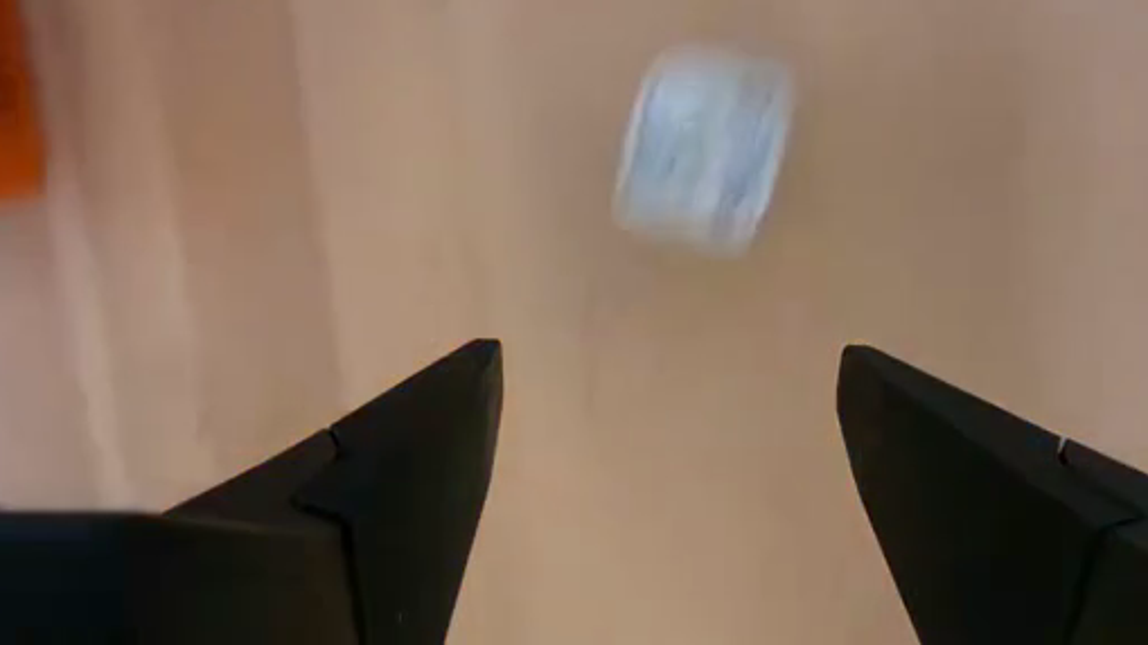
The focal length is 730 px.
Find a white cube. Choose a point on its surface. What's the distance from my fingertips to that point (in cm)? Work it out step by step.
Where the fingertips would meet: at (667, 374), depth: about 11.0 cm
White cube: at (704, 149), depth: about 15.2 cm
Forward = object depth - fingertip depth = 15.2 - 11.0 = 4.2 cm
Right of the fingertips: about 1.2 cm
Down from the fingertips: about -3.9 cm
Total distance = sqrt(forward^2 + right^2 + down^2) = sqrt(4.2^2 + 1.2^2 + (-3.9)^2) = 5.9 cm
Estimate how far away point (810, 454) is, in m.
0.193
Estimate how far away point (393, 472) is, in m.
0.068
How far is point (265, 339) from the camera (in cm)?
21.8
